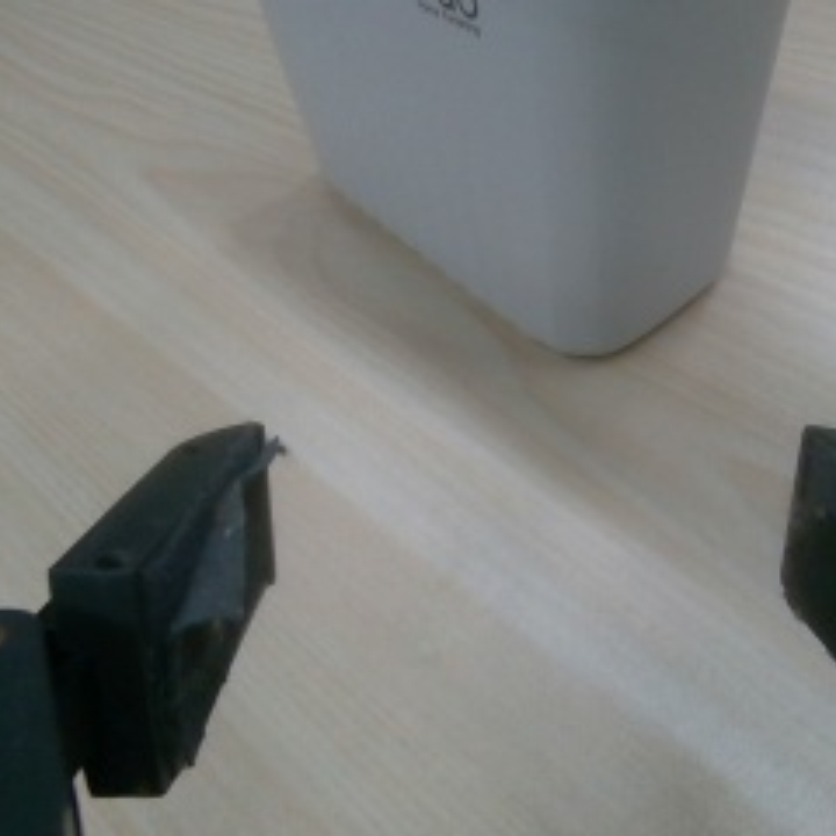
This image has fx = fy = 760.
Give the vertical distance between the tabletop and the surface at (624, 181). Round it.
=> 2 inches
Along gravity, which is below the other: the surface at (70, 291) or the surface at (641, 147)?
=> the surface at (70, 291)
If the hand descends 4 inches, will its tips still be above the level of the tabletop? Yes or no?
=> no
